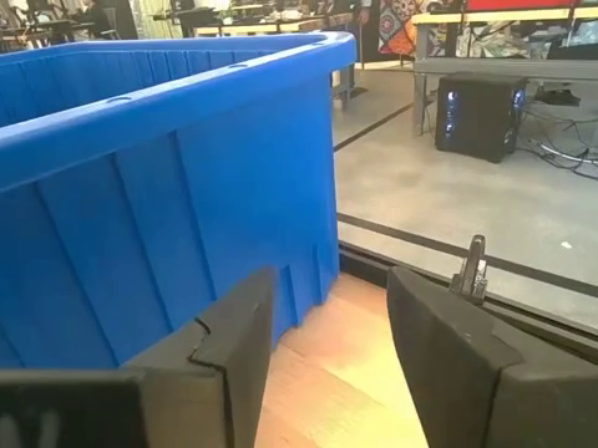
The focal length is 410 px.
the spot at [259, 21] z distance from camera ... 328 centimetres
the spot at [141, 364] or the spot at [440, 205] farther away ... The spot at [440, 205]
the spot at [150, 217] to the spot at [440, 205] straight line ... 212 centimetres
